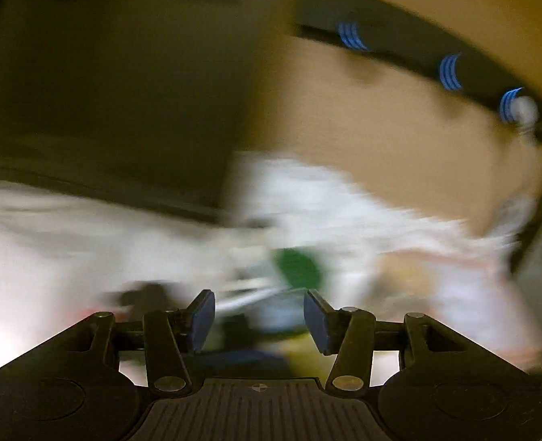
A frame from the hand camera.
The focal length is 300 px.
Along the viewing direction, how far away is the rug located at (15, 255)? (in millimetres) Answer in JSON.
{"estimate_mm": 227}
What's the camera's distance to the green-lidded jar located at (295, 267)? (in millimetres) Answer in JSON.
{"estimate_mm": 282}
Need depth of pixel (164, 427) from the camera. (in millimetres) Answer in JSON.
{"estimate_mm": 45}
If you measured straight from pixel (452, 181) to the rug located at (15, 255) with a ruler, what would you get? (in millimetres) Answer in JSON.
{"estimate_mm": 598}
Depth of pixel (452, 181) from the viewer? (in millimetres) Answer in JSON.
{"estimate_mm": 424}
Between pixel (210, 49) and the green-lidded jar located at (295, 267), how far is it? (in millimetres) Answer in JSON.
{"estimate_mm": 213}
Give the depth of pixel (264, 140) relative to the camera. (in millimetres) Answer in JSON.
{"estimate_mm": 397}
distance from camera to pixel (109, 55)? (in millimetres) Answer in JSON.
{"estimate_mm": 226}
